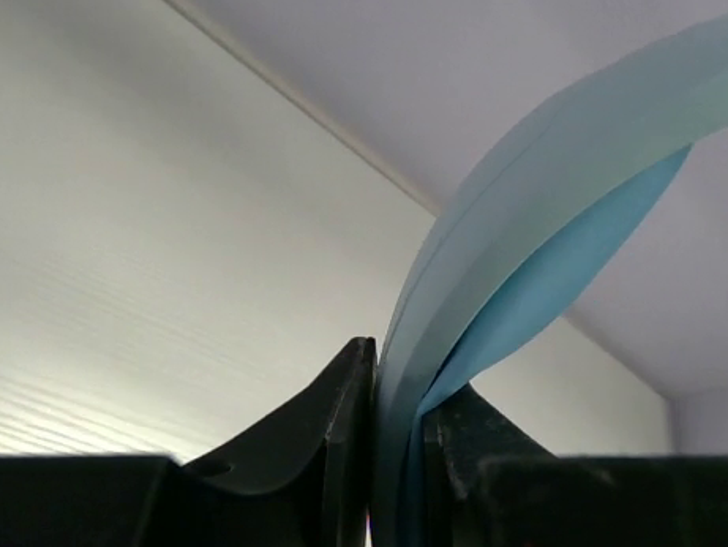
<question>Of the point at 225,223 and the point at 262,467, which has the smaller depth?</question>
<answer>the point at 262,467</answer>
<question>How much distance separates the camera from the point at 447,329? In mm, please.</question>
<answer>approx. 97 millimetres</answer>
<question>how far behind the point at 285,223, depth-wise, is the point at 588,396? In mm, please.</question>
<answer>approx. 243 millimetres</answer>
